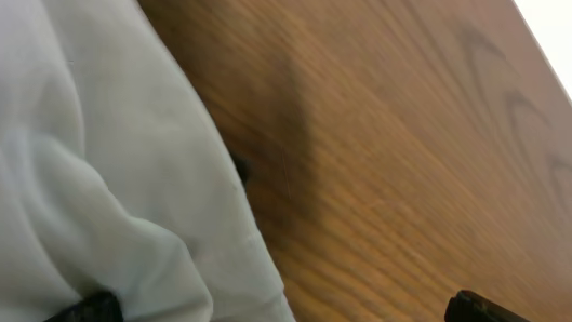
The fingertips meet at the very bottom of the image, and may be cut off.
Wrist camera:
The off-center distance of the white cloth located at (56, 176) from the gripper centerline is 6.4 cm to the left.
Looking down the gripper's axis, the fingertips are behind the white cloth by 2.0 cm.
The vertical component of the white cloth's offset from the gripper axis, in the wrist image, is 3.1 cm up.
